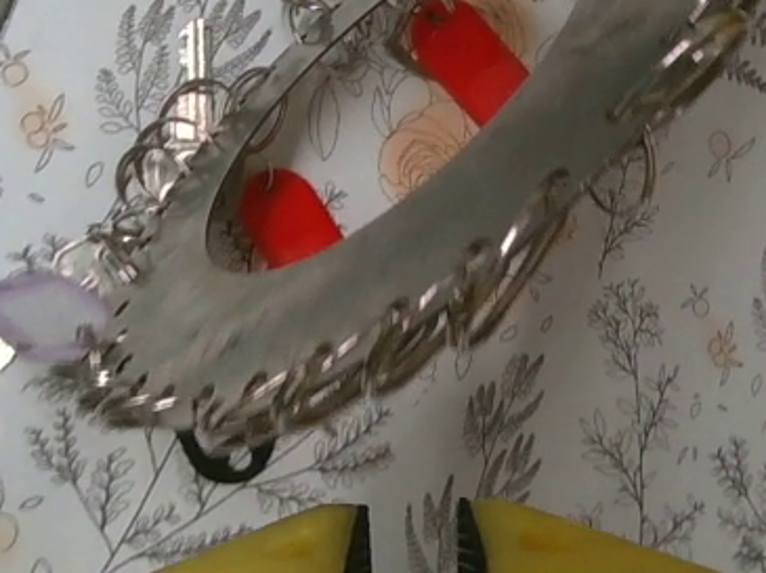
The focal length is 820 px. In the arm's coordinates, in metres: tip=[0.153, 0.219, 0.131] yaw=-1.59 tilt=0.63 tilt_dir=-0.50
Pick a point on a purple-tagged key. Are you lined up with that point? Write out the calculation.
Purple-tagged key: at (36, 311)
Where the gripper would land, going straight down: (255, 422)
Error right in the image ≈ -0.052 m
Error up in the image ≈ 0.028 m
Image right, in the arm's axes = (cos(yaw), sin(yaw)) = (cos(-1.59), sin(-1.59)) = (-0.019, -1.000)
Image up, in the arm's axes = (-sin(yaw), cos(yaw)) = (1.000, -0.019)
Move = error right * image right + error up * image up = -0.052 * (-0.019, -1.000) + 0.028 * (1.000, -0.019) = (0.029, 0.051) m
Target = tip + move = (0.153, 0.219) + (0.029, 0.051) = (0.182, 0.270) m
Distance to move = sqrt(0.029^2 + 0.051^2) = 0.059 m
Lined up (within 0.02 m)? 0.059 >= 0.02, so no
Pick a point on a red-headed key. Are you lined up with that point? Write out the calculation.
Red-headed key: at (288, 223)
Where the gripper would land, going straight down: (255, 422)
Error right in the image ≈ 0.007 m
Error up in the image ≈ 0.050 m
Image right, in the arm's axes = (cos(yaw), sin(yaw)) = (cos(-1.59), sin(-1.59)) = (-0.019, -1.000)
Image up, in the arm's axes = (-sin(yaw), cos(yaw)) = (1.000, -0.019)
Move = error right * image right + error up * image up = 0.007 * (-0.019, -1.000) + 0.050 * (1.000, -0.019) = (0.050, -0.008) m
Target = tip + move = (0.153, 0.219) + (0.050, -0.008) = (0.203, 0.211) m
Distance to move = sqrt(0.050^2 + (-0.008)^2) = 0.051 m
Lined up (within 0.02 m)? 0.051 >= 0.02, so no
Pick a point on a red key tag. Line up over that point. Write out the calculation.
Red key tag: at (462, 51)
Where the gripper would land, going straight down: (255, 422)
Error right in the image ≈ 0.054 m
Error up in the image ≈ 0.098 m
Image right, in the arm's axes = (cos(yaw), sin(yaw)) = (cos(-1.59), sin(-1.59)) = (-0.019, -1.000)
Image up, in the arm's axes = (-sin(yaw), cos(yaw)) = (1.000, -0.019)
Move = error right * image right + error up * image up = 0.054 * (-0.019, -1.000) + 0.098 * (1.000, -0.019) = (0.097, -0.056) m
Target = tip + move = (0.153, 0.219) + (0.097, -0.056) = (0.250, 0.163) m
Distance to move = sqrt(0.097^2 + (-0.056)^2) = 0.112 m
Lined up before the move (within 0.02 m)? 0.112 >= 0.02, so no
